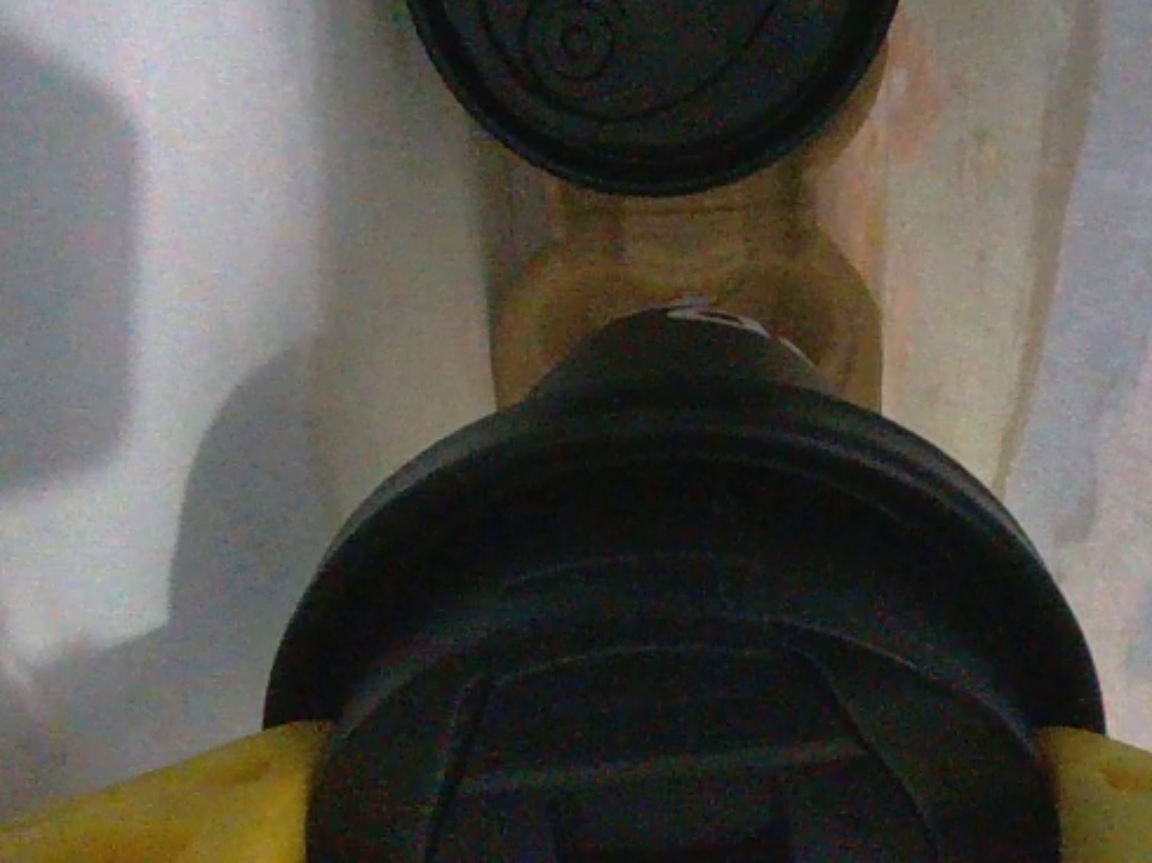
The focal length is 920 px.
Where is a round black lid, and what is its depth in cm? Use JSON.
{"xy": [652, 38], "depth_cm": 15.3}
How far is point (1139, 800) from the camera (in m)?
0.074
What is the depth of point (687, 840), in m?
0.075
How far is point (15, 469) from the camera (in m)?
0.084
